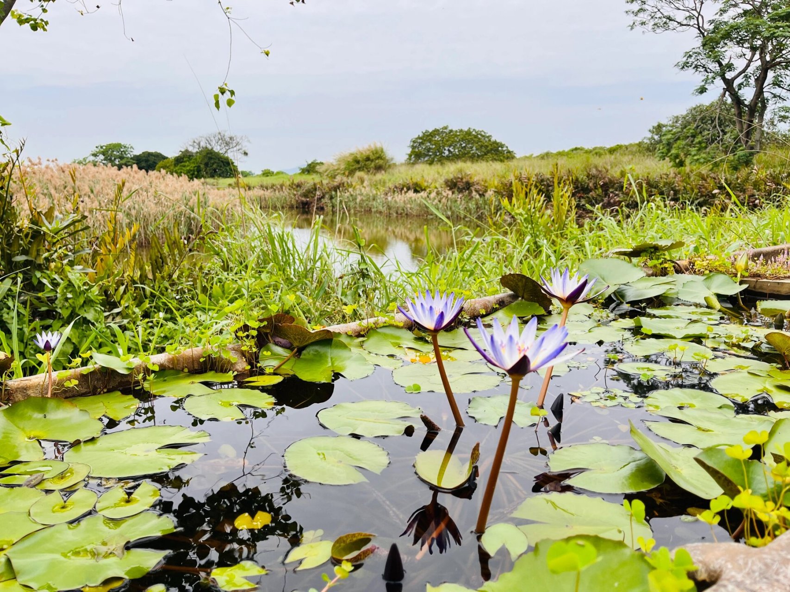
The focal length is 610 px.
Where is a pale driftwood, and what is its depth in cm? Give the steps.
Pixel: (199, 359)
Edges: (2, 398), (515, 300)
Size in the image = sqrt((515 - 2)^2 + (398 - 300)^2) = 522 px
True size ≈ 170.0 cm
Depth = focal length * true size / size in the image = 610 * 170.0 / 522 = 198.7 cm
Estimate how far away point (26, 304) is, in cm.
224.3
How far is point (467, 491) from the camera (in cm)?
131.7
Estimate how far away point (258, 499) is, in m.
1.308
